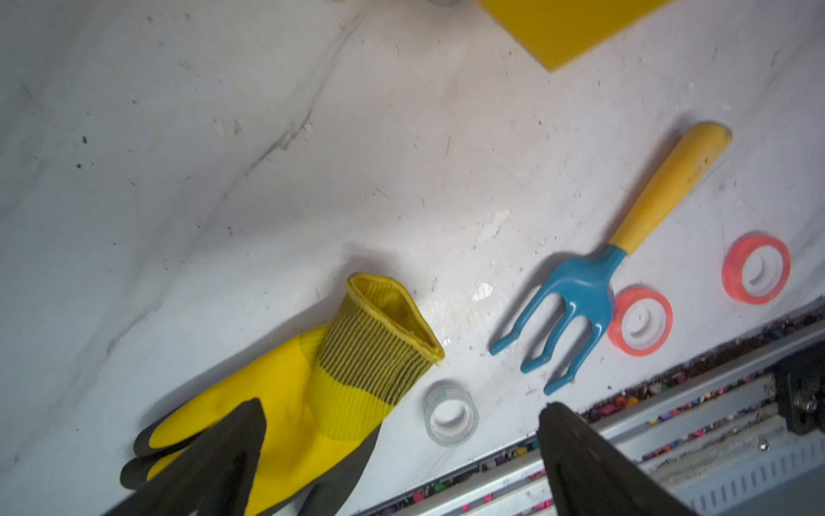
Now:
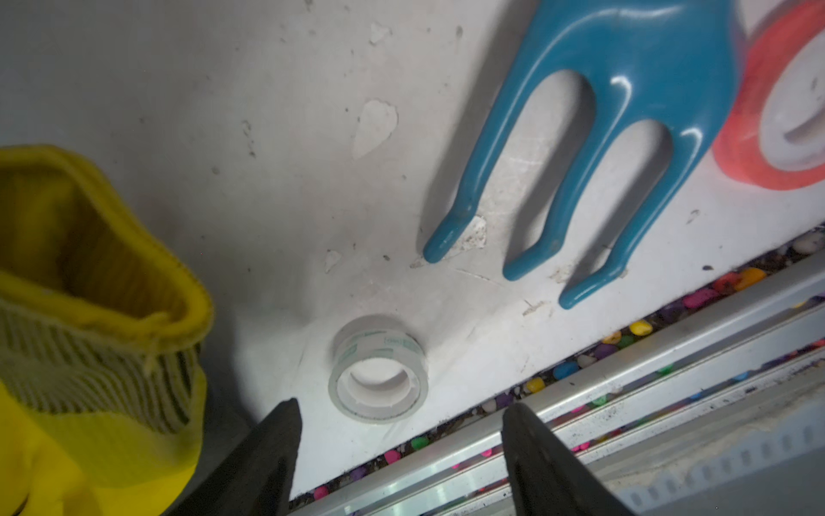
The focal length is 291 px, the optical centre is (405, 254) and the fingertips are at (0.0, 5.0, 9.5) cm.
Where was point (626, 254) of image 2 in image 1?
[575, 370]
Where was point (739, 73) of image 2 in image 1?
[613, 307]
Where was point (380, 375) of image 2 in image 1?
[446, 417]
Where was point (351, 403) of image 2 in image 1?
[432, 430]
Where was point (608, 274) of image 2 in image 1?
[567, 379]
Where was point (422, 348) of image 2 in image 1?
[473, 403]
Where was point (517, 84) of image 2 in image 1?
[541, 294]
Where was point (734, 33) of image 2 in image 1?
[610, 294]
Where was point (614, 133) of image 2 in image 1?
[571, 317]
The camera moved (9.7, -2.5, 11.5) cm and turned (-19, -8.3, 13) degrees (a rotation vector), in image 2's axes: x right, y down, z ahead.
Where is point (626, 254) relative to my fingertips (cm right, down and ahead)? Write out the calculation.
Match in image 1: (575, 370)
Lens distortion: small, but non-square pixels can throw off triangulation
Depth ≈ 10.2 cm
Right of the camera = (x − centre x) × depth ÷ focal length = (626 − 405) × 10.2 ÷ 291 = 7.7 cm
Down from the camera = (y − centre y) × depth ÷ focal length = (254 − 254) × 10.2 ÷ 291 = 0.0 cm
From the fingertips = (right, down, depth) − fingertips = (7.7, 0.0, 10.2) − (0.0, 5.0, 9.5) = (7.7, -5.0, 0.7) cm
Is that point where the fingertips would close? no
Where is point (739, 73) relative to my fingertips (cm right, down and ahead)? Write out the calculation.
Match in image 1: (613, 307)
Lens distortion: small, but non-square pixels can throw off triangulation
Depth ≈ 8.1 cm
Right of the camera ≈ 9.4 cm
Down from the camera ≈ -4.7 cm
From the fingertips = (right, down, depth) − fingertips = (9.4, -4.7, 8.1) − (0.0, 5.0, 9.5) = (9.4, -9.7, -1.4) cm
Is that point where the fingertips would close? no
